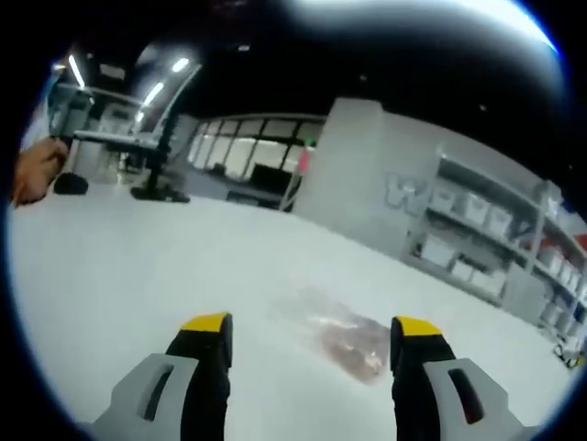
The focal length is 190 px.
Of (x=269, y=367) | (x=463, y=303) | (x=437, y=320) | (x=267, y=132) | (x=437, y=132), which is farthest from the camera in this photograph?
(x=267, y=132)

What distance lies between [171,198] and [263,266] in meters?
0.329

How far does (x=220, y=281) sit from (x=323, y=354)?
0.446 feet

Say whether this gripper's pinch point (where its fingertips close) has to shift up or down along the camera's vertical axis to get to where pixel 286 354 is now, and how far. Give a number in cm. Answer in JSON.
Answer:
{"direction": "down", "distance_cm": 4.8}

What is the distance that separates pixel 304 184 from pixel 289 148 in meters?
1.492

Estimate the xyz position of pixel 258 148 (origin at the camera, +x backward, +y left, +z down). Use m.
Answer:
(-4.199, 1.108, -1.856)

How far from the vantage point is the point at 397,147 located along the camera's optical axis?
2315 millimetres

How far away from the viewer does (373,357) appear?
147 millimetres

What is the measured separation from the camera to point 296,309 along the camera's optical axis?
0.694ft

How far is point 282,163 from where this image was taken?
153.51 inches

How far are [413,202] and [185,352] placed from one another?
2648 millimetres

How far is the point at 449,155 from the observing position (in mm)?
1970

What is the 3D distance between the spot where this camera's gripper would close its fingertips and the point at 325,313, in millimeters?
106

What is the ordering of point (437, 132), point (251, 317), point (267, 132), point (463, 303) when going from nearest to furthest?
point (251, 317) → point (463, 303) → point (437, 132) → point (267, 132)

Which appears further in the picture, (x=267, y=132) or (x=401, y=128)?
(x=267, y=132)

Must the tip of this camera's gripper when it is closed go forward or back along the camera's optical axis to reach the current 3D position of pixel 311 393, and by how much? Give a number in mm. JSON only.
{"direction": "back", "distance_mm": 27}

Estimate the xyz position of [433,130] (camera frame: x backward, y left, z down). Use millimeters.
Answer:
(-2061, -1802, -1381)

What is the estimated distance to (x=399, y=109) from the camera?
7.287ft

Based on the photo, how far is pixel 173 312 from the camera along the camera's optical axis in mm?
122

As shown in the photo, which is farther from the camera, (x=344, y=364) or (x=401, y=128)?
(x=401, y=128)

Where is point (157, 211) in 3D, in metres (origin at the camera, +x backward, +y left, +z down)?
(-0.310, 0.301, -0.033)

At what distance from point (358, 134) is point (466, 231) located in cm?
199.1

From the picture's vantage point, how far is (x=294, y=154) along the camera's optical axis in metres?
3.772

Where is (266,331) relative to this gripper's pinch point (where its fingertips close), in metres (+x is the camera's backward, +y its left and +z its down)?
(-0.027, 0.046, 0.037)

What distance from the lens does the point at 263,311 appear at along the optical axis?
18.3 centimetres

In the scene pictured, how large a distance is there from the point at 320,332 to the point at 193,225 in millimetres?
299

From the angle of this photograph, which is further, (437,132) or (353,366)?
(437,132)
